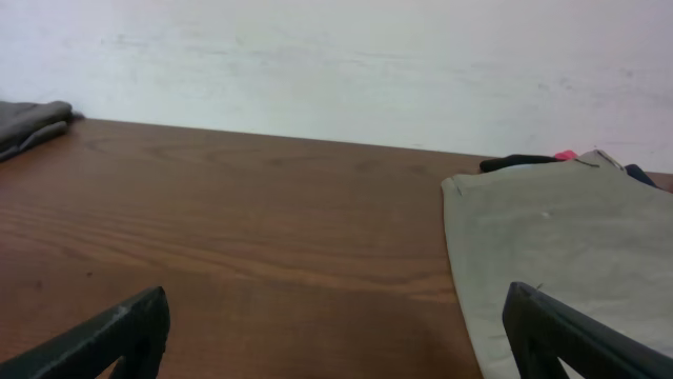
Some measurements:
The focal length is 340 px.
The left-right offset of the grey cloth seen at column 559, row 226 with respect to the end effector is 23.7 cm right.
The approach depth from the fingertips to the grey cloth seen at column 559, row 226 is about 23.8 cm.
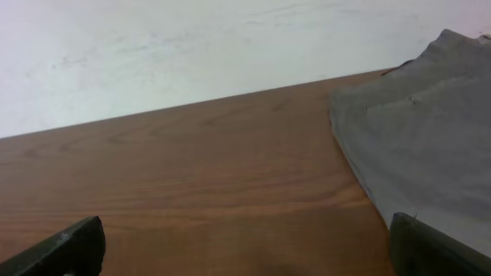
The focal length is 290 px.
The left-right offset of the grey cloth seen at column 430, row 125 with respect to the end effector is 22.0 cm right.
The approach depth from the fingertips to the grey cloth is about 24.3 cm.
